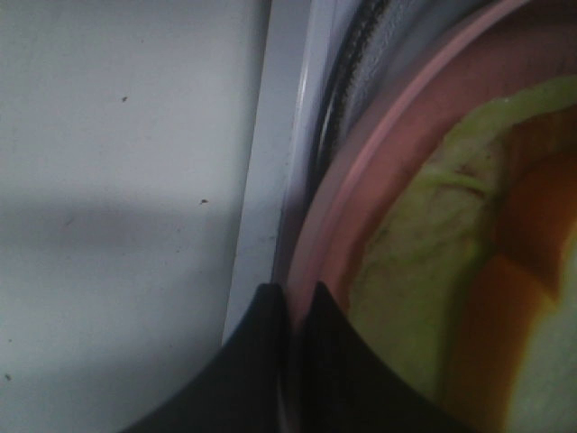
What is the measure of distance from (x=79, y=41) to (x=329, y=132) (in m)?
0.088

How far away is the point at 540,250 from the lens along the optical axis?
110 millimetres

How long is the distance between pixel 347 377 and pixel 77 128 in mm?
124

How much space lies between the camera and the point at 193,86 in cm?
17.0

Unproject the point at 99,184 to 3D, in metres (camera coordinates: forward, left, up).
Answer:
(0.159, 0.066, 0.005)

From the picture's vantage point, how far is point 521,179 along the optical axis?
12.2cm

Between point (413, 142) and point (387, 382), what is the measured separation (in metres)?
0.071

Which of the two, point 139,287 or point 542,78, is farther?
point 139,287

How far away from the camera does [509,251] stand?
0.388 ft

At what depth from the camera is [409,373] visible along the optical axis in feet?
0.414

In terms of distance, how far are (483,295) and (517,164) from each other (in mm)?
36

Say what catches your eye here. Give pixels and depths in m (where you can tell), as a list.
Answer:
- sandwich (406,299): 0.126 m
- round pink plate (361,180)

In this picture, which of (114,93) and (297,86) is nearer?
(297,86)

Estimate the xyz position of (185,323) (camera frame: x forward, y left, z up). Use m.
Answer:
(0.183, 0.042, -0.050)

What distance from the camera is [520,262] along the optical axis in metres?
0.115

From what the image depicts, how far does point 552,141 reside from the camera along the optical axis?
12.2cm

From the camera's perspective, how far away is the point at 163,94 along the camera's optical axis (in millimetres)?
165

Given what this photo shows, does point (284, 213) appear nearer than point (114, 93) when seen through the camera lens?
Yes
